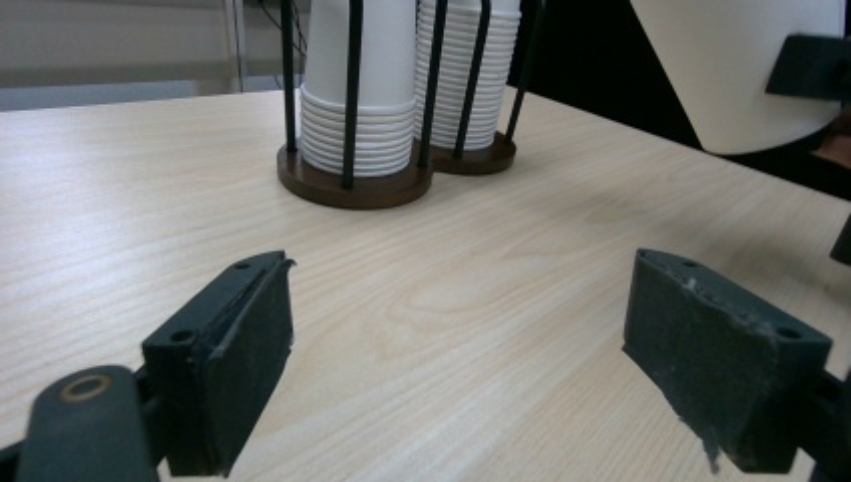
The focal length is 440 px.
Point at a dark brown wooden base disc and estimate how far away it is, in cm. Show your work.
Position in the image: (376, 193)
Endpoints: (279, 177), (430, 179)
Size in pixels = sqrt((430 - 279)^2 + (179 - 177)^2) = 151 px
Actual size: about 9.7 cm
Depth = focal length * actual size / size in pixels = 440 * 9.7 / 151 = 28.3 cm
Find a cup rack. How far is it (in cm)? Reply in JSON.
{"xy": [330, 189], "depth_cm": 26.0}
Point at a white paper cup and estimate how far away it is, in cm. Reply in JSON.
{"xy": [717, 39], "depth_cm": 18.2}
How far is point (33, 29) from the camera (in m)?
1.177
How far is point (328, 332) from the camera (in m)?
0.180
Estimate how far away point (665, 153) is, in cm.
45.3
